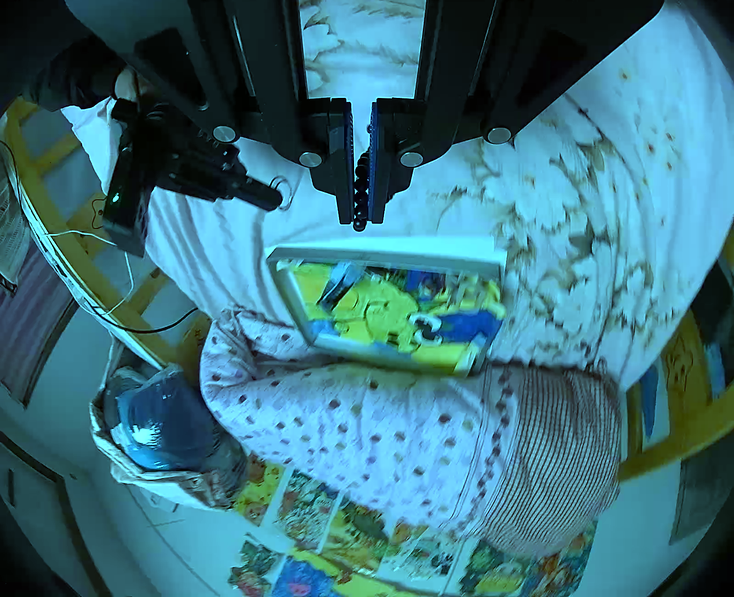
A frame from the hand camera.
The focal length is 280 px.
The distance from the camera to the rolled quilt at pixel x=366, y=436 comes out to 0.437 m.
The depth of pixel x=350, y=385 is 0.474 m.
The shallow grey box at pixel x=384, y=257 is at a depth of 0.371 m.
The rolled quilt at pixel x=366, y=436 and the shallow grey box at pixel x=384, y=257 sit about 0.302 m from each other.
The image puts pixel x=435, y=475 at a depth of 0.405 m.
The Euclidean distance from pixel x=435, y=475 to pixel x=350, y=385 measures 0.228 m.
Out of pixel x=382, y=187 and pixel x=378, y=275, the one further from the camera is pixel x=378, y=275.
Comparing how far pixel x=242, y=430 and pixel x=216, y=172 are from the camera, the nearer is pixel x=216, y=172.
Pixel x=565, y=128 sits 0.178 m from the camera.
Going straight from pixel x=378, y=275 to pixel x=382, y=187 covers 0.315 m.
